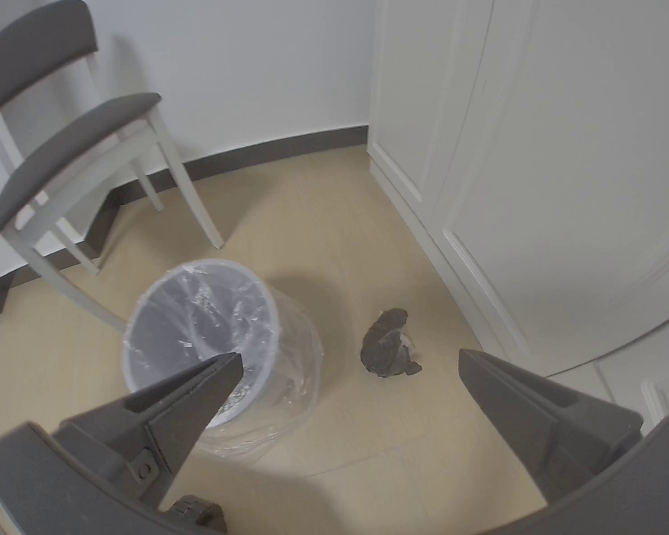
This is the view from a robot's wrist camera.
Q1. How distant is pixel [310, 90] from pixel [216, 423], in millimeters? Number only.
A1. 929

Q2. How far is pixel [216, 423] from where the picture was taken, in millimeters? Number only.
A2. 211

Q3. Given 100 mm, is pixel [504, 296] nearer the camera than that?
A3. No.

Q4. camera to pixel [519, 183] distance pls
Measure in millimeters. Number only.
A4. 258

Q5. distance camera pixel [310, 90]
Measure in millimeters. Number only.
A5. 695

